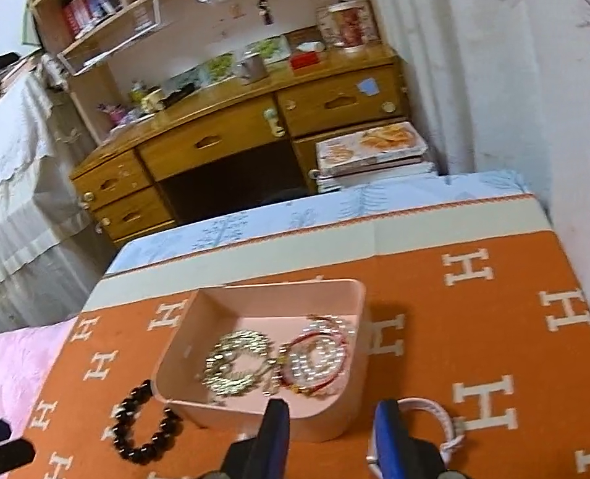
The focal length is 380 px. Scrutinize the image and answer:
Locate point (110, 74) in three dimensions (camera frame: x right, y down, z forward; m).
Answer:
(-0.866, -0.812, 1.515)

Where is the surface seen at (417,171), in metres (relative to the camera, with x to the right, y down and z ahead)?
(0.278, -0.164, 0.836)

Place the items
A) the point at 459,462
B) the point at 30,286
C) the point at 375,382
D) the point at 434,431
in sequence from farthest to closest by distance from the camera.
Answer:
the point at 30,286 > the point at 375,382 > the point at 434,431 > the point at 459,462

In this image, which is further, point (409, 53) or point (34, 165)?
point (34, 165)

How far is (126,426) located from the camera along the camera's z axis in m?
0.331

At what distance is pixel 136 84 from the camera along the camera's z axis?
4.958ft

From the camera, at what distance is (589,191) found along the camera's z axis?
23.7cm

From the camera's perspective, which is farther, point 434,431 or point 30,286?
point 30,286

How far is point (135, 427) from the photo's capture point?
1.072ft

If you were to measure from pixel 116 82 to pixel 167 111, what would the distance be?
45.5 centimetres

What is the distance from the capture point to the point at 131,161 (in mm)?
1203

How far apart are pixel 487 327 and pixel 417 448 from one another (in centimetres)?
23.8

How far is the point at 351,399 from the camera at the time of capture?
250 millimetres

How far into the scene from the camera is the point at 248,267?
0.467 metres

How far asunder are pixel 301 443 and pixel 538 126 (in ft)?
1.527

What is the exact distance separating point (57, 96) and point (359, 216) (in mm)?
1471

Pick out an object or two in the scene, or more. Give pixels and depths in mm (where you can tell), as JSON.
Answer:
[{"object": "pink tray", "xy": [324, 418], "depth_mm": 233}, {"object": "pink watch", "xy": [448, 426], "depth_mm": 217}, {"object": "black bead bracelet", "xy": [145, 424]}, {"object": "gold necklace", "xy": [238, 359]}]

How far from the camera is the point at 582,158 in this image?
23.5 cm
